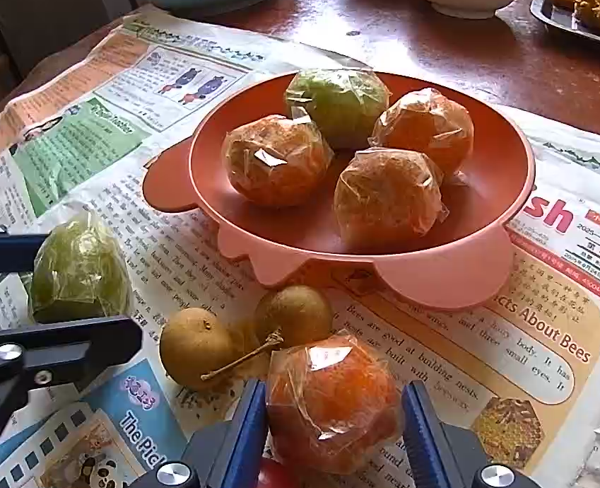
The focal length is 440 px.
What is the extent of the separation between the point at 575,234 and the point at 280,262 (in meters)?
0.130

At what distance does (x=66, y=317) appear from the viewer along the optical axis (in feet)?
0.450

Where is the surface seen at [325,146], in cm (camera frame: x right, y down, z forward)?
(1.1, -4.3, 18.9)

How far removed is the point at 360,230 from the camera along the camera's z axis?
0.154 m

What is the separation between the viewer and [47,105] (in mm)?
357

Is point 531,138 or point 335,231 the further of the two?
point 531,138

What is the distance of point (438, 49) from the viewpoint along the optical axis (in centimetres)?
30.3

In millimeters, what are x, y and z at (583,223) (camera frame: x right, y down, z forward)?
(128, -12, 167)

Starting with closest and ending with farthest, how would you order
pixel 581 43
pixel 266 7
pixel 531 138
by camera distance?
pixel 531 138 → pixel 581 43 → pixel 266 7

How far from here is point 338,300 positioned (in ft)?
0.535

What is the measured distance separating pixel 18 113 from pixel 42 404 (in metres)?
0.328

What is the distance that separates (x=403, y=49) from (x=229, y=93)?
0.451 ft

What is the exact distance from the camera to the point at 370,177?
152 mm

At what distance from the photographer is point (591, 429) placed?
4.37 inches

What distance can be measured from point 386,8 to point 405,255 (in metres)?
0.341

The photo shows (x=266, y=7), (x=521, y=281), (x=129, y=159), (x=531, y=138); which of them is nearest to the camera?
(x=521, y=281)

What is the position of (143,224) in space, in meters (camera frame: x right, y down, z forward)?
(-0.079, -0.011, 0.208)

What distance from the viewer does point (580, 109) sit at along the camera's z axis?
23.2cm

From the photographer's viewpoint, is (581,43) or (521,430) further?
(581,43)

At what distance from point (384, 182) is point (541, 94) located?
0.182 meters

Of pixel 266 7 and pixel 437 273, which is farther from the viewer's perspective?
pixel 266 7

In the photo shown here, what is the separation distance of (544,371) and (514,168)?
8.8 centimetres

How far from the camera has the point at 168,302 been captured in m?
0.176
